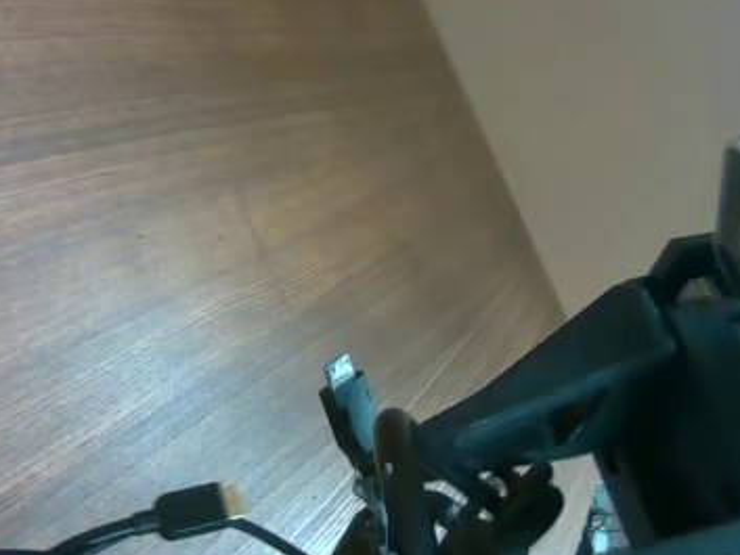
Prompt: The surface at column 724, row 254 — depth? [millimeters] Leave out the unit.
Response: 143

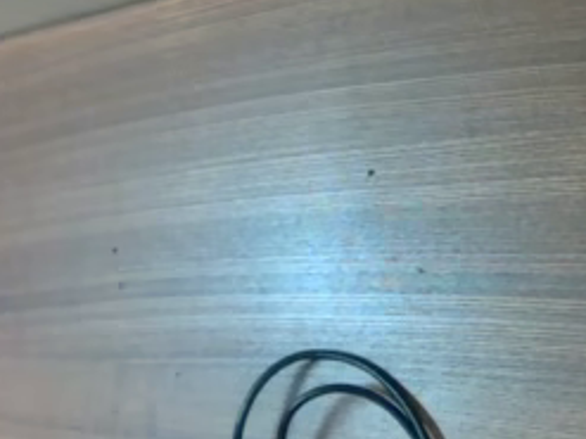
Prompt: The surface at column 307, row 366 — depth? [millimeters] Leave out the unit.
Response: 490

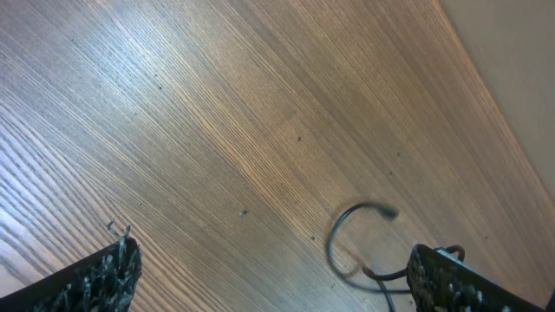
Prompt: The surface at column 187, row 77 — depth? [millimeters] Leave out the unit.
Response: 313

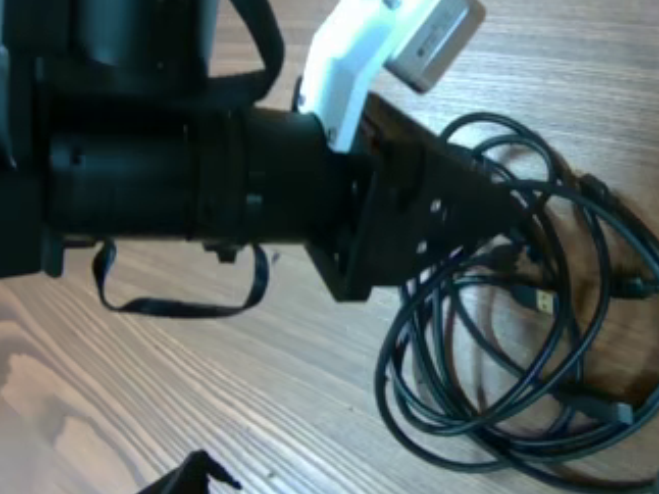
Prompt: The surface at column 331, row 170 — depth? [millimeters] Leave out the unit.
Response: 264

